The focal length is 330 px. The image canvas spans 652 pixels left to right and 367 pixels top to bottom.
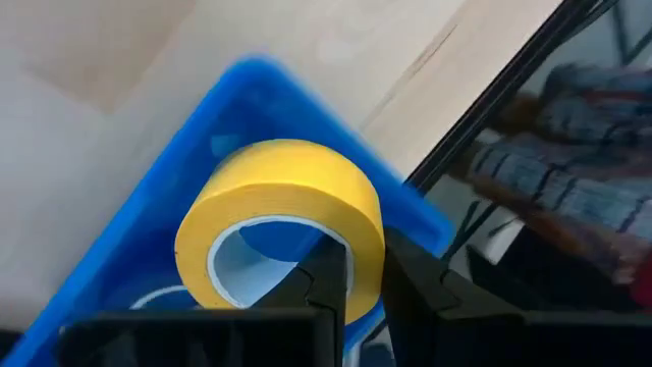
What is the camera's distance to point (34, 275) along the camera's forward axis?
14.3 cm

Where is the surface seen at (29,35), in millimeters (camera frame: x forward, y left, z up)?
(104, 95, 48)

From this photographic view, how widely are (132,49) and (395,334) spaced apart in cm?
12.6

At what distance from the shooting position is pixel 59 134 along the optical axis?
0.121m

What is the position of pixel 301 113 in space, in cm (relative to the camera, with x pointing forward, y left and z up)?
(14.8, 1.2, 3.3)

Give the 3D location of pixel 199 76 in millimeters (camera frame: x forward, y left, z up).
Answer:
(130, 51, 44)

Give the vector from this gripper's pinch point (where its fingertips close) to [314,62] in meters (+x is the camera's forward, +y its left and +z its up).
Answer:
(0.035, 0.016, 0.074)

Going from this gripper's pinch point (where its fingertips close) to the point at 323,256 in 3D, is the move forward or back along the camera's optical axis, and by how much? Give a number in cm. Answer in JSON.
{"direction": "back", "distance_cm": 3.0}

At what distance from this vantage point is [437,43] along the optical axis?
0.164 meters

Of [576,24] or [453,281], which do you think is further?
[576,24]

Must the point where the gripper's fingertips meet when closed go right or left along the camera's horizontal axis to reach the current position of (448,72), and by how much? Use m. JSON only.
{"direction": "right", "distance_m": 0.055}

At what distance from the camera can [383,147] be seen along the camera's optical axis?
18.4 centimetres

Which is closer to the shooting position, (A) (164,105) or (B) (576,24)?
(A) (164,105)

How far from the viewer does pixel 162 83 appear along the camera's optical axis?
0.412 ft

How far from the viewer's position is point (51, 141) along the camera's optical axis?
0.121m

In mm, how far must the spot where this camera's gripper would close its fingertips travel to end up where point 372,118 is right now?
84

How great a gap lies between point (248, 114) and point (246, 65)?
0.065 ft

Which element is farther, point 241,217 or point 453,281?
point 241,217

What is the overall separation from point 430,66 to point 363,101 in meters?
0.041

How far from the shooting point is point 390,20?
0.149m

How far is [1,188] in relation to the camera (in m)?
0.122

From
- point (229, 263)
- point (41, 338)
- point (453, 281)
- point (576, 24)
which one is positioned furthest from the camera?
point (576, 24)

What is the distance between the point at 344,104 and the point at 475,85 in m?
0.082

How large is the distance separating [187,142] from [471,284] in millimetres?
117

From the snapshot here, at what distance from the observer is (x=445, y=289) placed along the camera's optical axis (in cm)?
6.4

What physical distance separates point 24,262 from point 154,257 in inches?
1.94

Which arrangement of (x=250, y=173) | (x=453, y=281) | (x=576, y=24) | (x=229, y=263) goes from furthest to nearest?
(x=576, y=24)
(x=229, y=263)
(x=250, y=173)
(x=453, y=281)
